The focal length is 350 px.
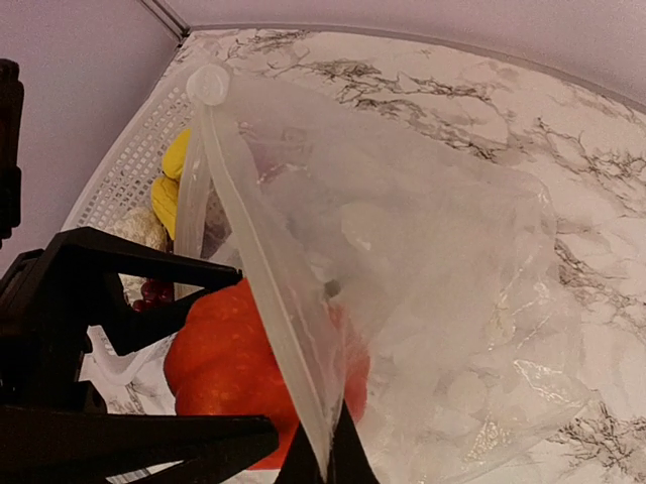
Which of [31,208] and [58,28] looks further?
[31,208]

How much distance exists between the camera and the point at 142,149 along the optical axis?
43.0 centimetres

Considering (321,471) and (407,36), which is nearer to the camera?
(321,471)

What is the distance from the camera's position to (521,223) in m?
0.309

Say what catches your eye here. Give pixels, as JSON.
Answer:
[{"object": "pale zipper strip", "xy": [264, 287]}]

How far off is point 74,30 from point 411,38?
59.5 centimetres

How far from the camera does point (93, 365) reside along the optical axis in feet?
1.553

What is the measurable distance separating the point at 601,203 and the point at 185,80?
51.8 centimetres

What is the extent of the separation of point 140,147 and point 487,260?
448 mm

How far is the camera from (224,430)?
0.266 ft

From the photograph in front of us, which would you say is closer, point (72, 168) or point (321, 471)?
point (321, 471)

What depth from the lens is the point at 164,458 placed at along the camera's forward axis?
0.233 ft

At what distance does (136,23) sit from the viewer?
56.2cm

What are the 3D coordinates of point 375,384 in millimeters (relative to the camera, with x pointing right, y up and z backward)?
(57, -135, -302)

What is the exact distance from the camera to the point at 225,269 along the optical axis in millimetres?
149

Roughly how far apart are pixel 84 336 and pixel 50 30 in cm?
62.5

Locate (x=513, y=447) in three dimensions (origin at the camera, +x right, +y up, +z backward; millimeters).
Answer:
(186, -195, -249)

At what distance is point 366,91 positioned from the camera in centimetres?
40.9
